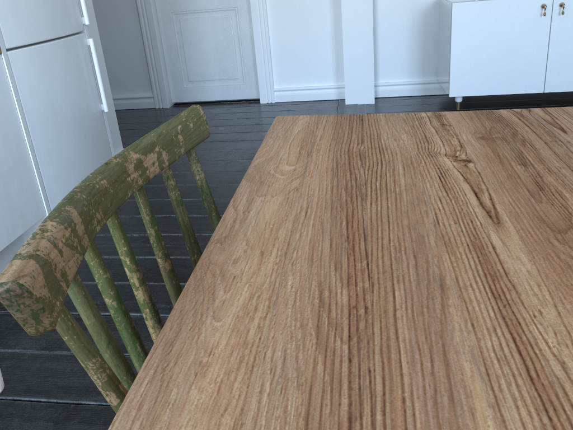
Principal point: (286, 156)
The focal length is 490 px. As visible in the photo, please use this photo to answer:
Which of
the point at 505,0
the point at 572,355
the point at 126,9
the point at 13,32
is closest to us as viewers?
the point at 572,355

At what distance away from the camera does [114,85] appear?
423 cm

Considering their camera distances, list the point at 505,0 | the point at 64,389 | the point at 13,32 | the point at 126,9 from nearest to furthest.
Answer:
the point at 64,389, the point at 13,32, the point at 505,0, the point at 126,9

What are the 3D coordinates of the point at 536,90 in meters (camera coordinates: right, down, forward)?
(1.65, -0.43, 3.25)

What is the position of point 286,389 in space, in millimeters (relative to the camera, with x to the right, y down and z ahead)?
(0, 172, 364)

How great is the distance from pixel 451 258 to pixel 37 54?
1958 millimetres

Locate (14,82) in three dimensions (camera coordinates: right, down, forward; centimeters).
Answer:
(-104, -28, 188)

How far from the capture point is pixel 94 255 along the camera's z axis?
51cm

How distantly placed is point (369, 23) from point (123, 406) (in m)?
3.50

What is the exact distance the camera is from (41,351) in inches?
58.3

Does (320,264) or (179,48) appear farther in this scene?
(179,48)

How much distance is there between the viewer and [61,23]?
215 cm

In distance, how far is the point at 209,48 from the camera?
406cm

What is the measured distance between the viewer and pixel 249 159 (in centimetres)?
287

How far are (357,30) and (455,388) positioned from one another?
3.46 m

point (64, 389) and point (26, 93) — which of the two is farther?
point (26, 93)

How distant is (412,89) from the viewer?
3.89 meters

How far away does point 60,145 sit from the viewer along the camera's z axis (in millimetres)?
2121

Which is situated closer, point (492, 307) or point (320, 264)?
point (492, 307)

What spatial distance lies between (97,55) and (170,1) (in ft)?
5.03

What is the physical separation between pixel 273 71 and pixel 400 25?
1.06 m

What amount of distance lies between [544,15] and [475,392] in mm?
3235

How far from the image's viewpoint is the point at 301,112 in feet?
12.3
